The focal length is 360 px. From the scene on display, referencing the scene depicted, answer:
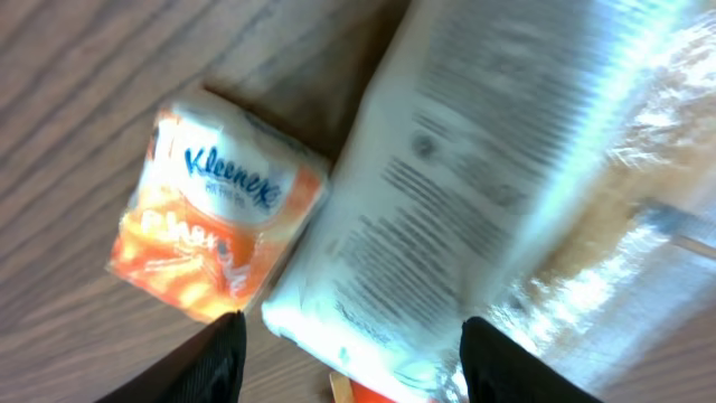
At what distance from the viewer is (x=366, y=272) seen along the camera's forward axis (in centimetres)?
11.5

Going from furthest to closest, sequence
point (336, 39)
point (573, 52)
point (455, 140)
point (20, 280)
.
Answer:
point (20, 280)
point (336, 39)
point (455, 140)
point (573, 52)

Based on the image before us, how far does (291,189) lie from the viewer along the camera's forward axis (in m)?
0.116

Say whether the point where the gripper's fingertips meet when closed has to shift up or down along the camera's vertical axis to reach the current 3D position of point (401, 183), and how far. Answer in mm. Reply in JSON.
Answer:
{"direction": "up", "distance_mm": 40}

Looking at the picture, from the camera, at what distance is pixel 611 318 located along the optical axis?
0.379ft

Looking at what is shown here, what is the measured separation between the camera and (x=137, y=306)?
172 mm

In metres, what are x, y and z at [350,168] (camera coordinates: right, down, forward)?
(-0.001, -0.010, 0.113)

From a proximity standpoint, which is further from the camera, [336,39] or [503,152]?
[336,39]

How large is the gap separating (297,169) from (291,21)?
4.5 cm

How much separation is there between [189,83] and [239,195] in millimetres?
43

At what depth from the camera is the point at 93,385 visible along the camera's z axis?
8.03 inches

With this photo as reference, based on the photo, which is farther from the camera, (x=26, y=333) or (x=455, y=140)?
(x=26, y=333)

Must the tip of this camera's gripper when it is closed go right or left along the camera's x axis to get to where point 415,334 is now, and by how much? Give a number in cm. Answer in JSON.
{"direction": "right", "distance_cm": 1.9}

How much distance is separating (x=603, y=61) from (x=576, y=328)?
8.8cm

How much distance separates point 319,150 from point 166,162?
0.163 feet

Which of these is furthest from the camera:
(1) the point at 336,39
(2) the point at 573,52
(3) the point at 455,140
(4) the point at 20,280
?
(4) the point at 20,280

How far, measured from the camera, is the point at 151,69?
11.9cm

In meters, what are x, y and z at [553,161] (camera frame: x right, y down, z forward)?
(0.042, -0.008, 0.076)

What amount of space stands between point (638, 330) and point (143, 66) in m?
0.188

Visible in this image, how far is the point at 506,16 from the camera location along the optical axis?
0.236ft

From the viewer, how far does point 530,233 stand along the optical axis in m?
0.084

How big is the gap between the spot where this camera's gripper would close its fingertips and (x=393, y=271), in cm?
2.3

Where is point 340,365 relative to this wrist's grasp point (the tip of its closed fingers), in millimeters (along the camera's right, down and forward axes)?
(-5, 31, 49)

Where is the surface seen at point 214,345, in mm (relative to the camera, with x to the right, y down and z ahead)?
(-29, 30, 75)

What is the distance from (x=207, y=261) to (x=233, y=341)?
0.044m

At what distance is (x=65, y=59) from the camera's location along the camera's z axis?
0.391ft

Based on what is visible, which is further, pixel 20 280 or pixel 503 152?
pixel 20 280
